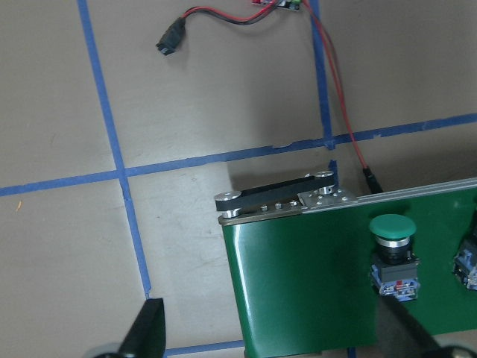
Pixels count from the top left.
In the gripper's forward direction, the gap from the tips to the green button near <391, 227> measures 15 centimeters.
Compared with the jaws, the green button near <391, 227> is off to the right.
